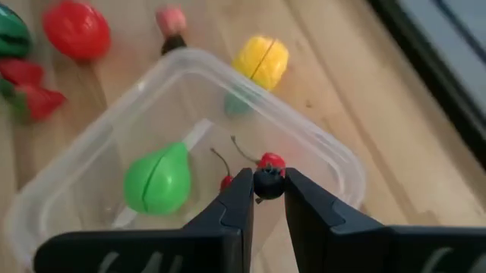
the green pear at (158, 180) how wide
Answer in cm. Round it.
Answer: About 5cm, judging by the image.
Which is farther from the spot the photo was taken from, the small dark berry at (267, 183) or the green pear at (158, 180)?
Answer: The farther one is the green pear.
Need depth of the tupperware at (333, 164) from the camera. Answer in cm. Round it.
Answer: Depth: 24cm.
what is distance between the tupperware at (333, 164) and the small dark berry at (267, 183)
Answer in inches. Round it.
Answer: ~6in
